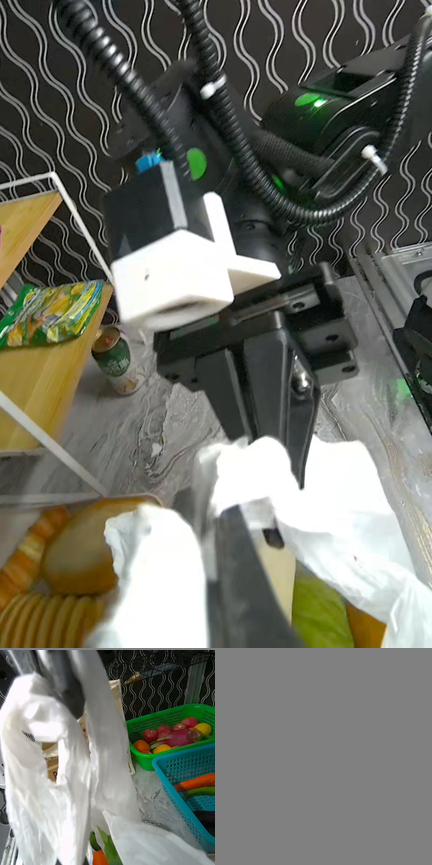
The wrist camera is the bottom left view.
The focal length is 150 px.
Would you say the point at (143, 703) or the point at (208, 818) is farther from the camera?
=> the point at (143, 703)
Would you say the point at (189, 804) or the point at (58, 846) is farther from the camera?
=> the point at (189, 804)
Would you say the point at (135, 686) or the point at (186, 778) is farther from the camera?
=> the point at (135, 686)
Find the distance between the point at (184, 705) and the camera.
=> 31.1 in
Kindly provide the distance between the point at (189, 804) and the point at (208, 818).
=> 3.0 in
